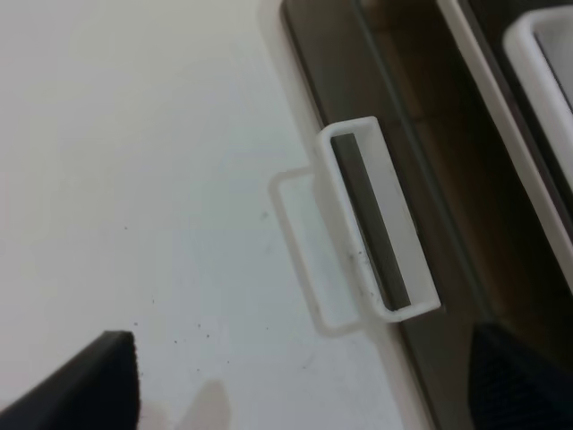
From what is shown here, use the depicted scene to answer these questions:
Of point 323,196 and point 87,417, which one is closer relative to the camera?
point 87,417

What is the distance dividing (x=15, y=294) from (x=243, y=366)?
12.1cm

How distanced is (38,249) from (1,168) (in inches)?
1.81

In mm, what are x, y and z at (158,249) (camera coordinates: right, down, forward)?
(-70, 18, 295)

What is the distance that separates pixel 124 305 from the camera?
11.21 inches

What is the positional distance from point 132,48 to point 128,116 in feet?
0.141

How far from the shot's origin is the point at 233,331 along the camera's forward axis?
0.301m

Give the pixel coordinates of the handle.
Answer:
(377, 237)

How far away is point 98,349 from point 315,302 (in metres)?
0.224

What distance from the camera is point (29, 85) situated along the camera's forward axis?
0.296 metres

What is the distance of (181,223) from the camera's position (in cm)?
30.0

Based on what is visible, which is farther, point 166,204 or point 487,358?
point 166,204

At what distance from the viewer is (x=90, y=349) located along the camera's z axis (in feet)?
0.345

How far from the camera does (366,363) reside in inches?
12.67

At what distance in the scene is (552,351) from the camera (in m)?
0.248

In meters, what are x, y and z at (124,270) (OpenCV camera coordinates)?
(-0.086, 0.028, 0.288)

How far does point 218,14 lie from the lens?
33.9cm
